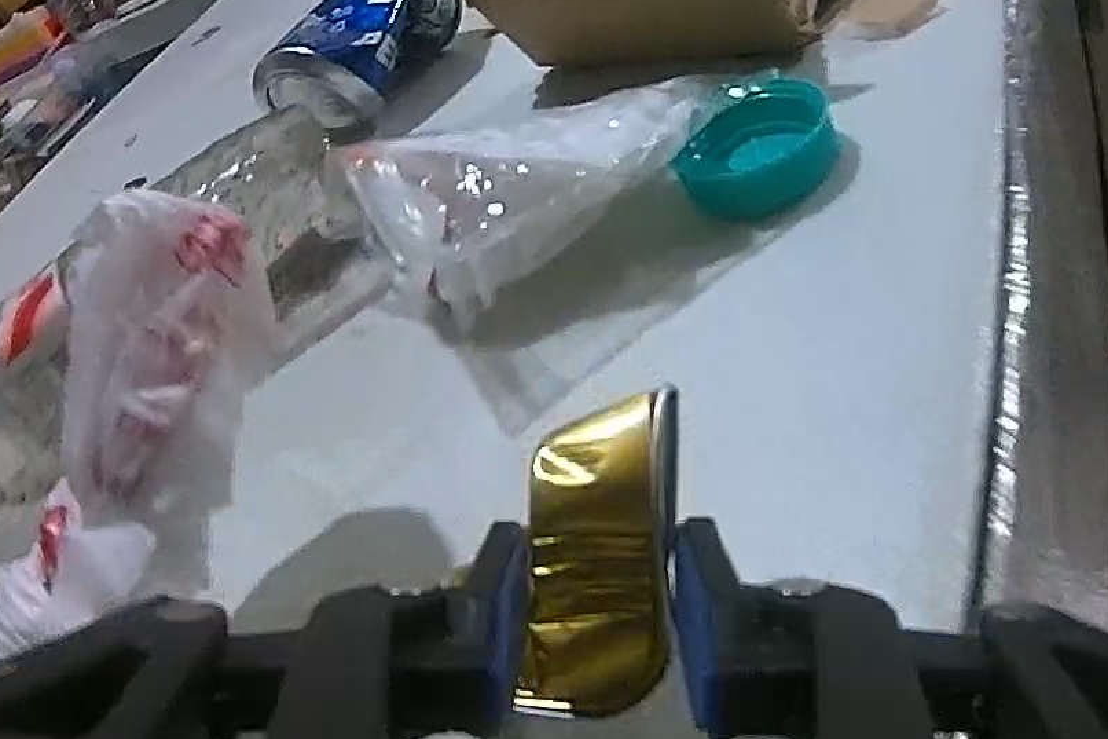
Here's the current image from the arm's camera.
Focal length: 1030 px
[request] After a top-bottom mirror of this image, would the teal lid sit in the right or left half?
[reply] right
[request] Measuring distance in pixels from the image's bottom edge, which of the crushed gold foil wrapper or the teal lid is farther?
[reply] the teal lid
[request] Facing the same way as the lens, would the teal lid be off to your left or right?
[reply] right
